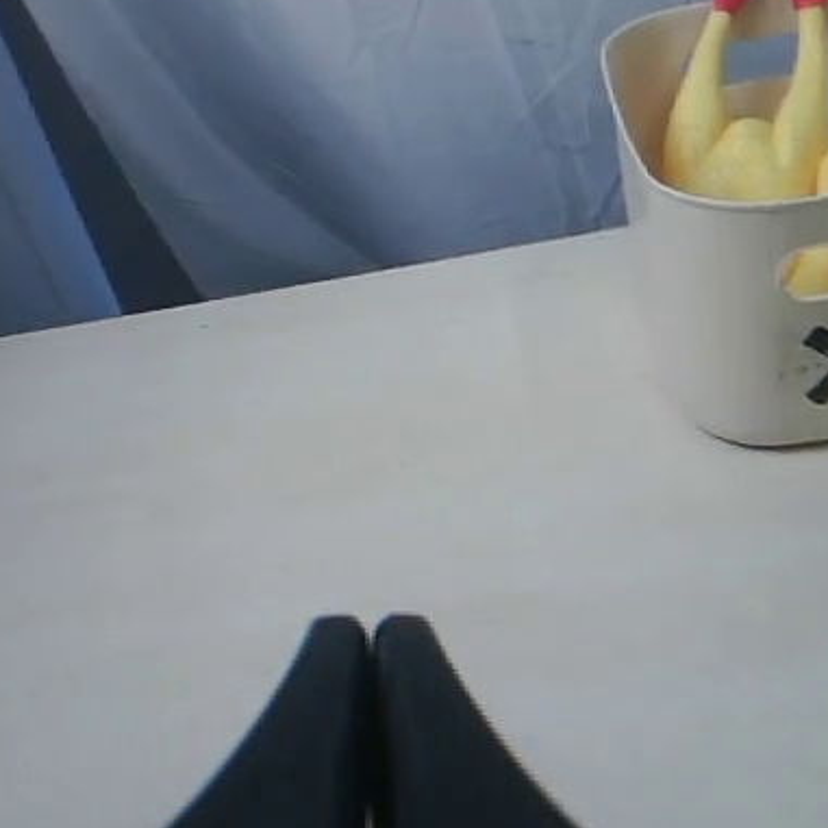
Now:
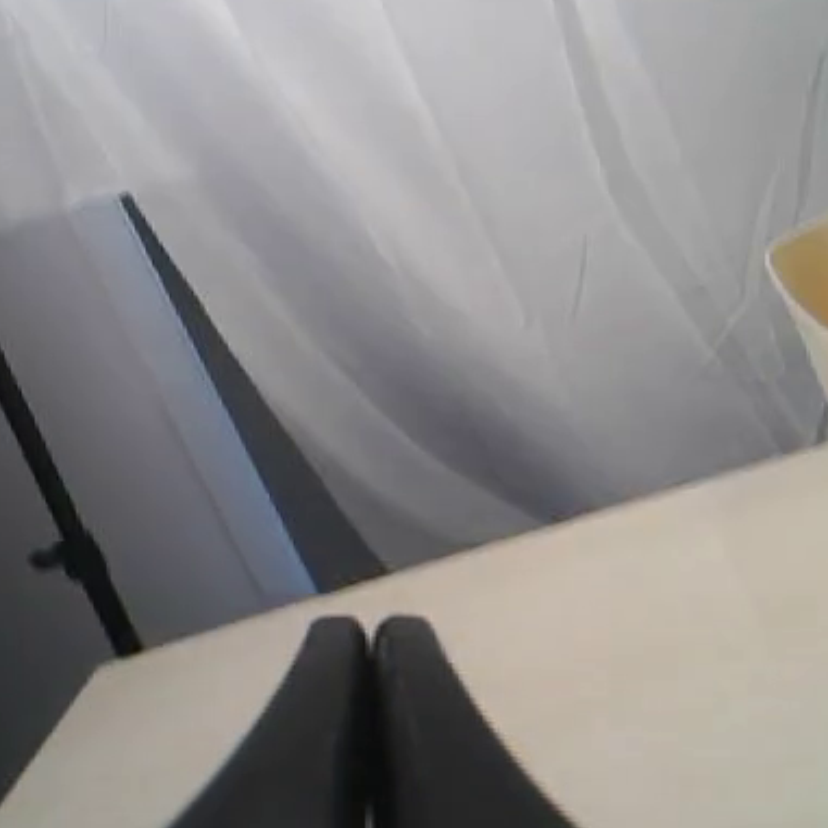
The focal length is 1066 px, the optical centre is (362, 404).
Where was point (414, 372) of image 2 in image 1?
[233, 79]
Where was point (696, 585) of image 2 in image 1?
[484, 356]
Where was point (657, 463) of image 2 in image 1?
[459, 204]
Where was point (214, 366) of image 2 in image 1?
[9, 30]
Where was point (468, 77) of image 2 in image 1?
out of view
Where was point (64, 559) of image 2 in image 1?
out of view
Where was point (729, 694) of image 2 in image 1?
[499, 466]
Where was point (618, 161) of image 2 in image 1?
out of view
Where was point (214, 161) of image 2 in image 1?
out of view
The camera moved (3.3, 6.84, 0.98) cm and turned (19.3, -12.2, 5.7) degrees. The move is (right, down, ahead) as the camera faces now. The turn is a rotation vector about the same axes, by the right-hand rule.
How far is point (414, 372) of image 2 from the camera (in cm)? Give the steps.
Same point in image 1: (233, 79)
Lens distortion: small
Without the rotation = (233, 79) rotated by (-19.3, 12.2, -5.7) degrees = (451, 451)
Shift in y = 451 - 372 = 79 px
Pixels from centre = 451 - 404 = 47 px
Depth = (focal length × move down - pixels from centre × move ahead) / shift = (1066 × 6.84 - 47 × 0.98) / 79 = (7291.44 - 46.06) / 79 = 7245.38 / 79 = 91.7 cm
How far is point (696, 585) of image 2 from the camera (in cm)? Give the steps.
Same point in image 1: (484, 356)
Lens distortion: small
Without the rotation = (484, 356) rotated by (-19.3, 12.2, -5.7) degrees = (749, 706)
Shift in y = 706 - 585 = 121 px
Pixels from centre = 706 - 404 = 302 px
Depth = (focal length × move down - pixels from centre × move ahead) / shift = (1066 × 6.84 - 302 × 0.98) / 121 = (7291.44 - 295.96) / 121 = 6995.48 / 121 = 57.8 cm
